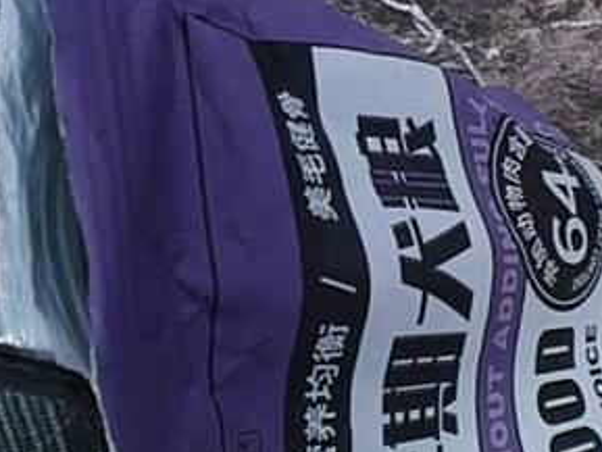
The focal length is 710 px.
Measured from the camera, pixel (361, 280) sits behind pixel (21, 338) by 6.2 cm.
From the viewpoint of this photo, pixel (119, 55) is 12.0 cm away.
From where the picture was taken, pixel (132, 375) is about 10.7 cm away.
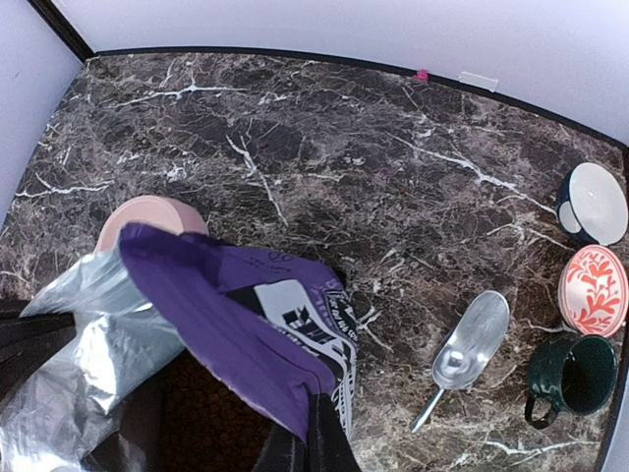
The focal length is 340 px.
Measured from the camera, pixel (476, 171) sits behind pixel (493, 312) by 10.5 cm.
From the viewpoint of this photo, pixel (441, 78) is 47.2 cm away.
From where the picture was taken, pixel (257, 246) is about 41.6 cm away.
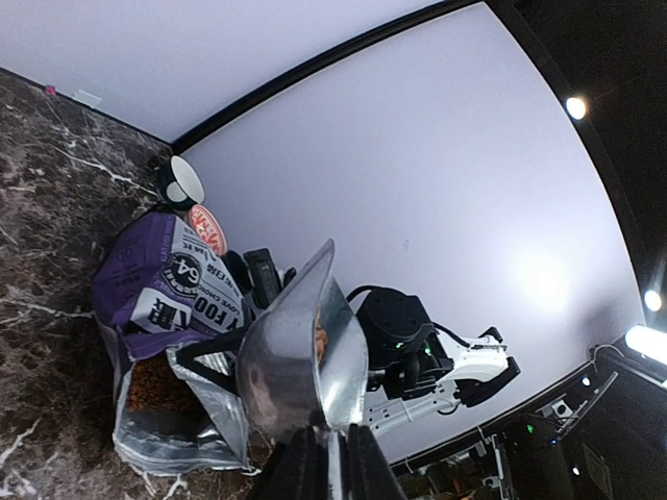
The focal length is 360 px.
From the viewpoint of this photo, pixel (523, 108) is 75.7 cm away.
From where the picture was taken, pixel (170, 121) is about 77.4 cm away.
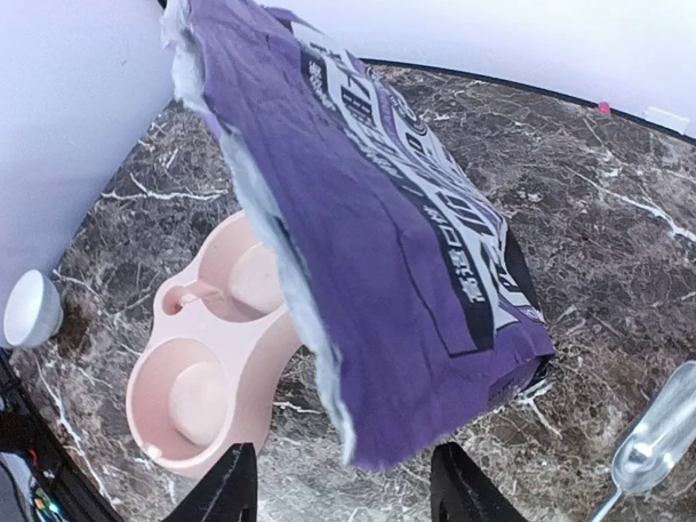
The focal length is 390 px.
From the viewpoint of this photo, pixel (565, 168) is 38.8 cm away.
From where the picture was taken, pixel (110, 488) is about 35.4 cm away.
